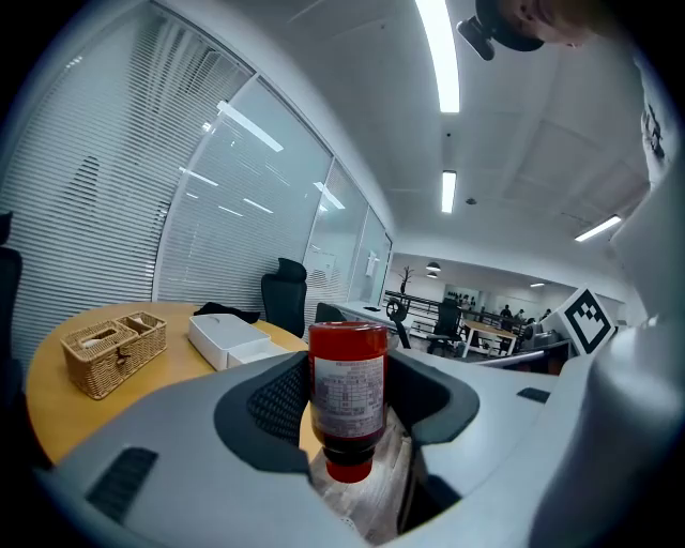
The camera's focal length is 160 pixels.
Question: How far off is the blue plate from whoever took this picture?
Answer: blue plate not visible

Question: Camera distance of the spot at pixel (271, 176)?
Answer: 38.8 inches

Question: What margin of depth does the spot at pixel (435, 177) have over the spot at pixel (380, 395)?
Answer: 91.0 inches

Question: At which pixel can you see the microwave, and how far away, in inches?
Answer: can't see any microwave

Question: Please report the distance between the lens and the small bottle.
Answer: 2.7 inches

